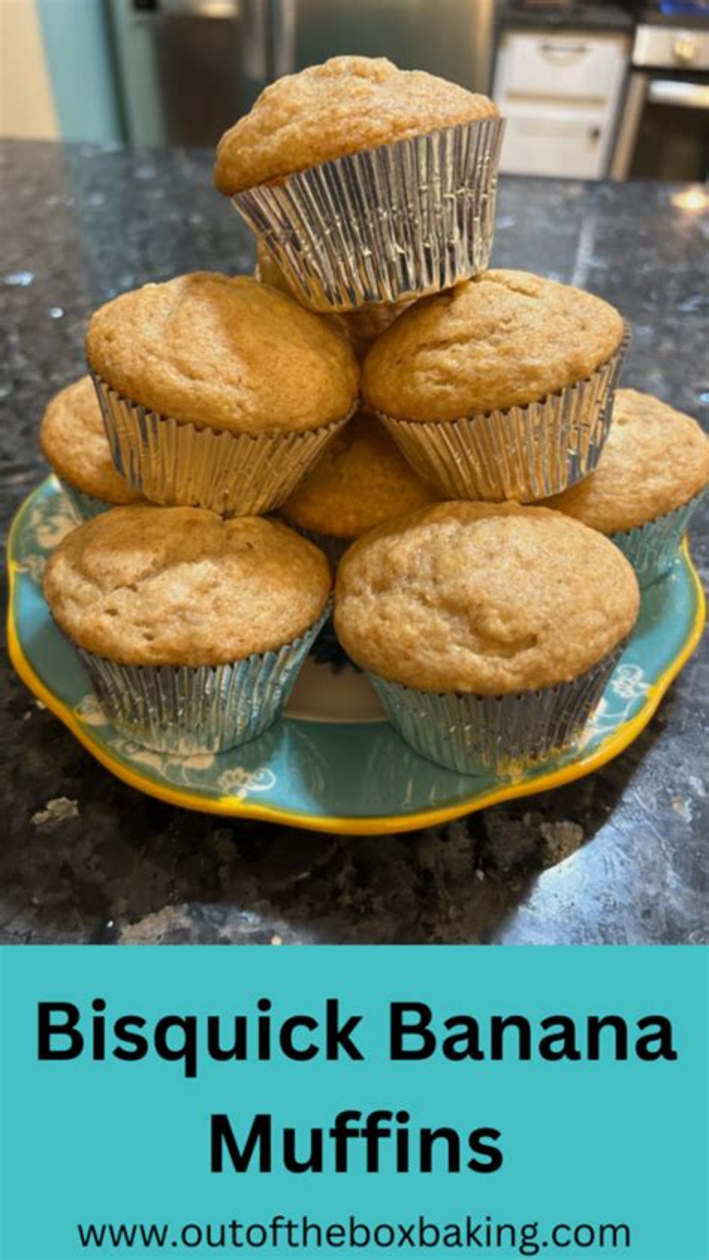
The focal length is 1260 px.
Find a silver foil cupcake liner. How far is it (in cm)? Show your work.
Pixel: (385, 217)
Edge pixels: (271, 253), (495, 184)
Size in the image = √((495 - 271)² + (253 - 184)²) = 234 px
Actual size ≈ 6.0 cm
Depth = focal length × actual size / size in the image = 1260 × 6.0 / 234 = 32.3 cm
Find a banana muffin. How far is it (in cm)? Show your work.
Pixel: (485, 629)
Edge pixels: (335, 611), (622, 641)
Size in the image = √((622 - 335)² + (641 - 611)²) = 289 px
Actual size ≈ 7.3 cm
Depth = focal length × actual size / size in the image = 1260 × 7.3 / 289 = 31.8 cm
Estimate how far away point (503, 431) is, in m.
0.33
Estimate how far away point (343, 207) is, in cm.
32.0
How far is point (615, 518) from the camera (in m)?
0.35
